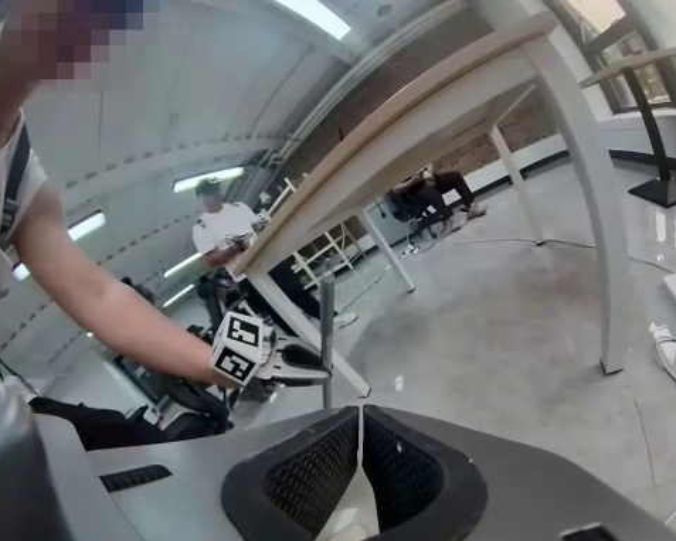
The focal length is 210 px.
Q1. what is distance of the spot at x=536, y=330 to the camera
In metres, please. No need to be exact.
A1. 0.54 m.

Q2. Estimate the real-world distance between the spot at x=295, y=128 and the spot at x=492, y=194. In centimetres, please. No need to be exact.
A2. 338 cm.

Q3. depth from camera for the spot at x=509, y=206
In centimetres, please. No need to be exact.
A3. 169 cm.

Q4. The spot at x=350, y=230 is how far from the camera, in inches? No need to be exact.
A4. 164 in.

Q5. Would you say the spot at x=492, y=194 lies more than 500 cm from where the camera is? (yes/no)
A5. No.

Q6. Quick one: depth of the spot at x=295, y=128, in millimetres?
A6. 3601 mm.

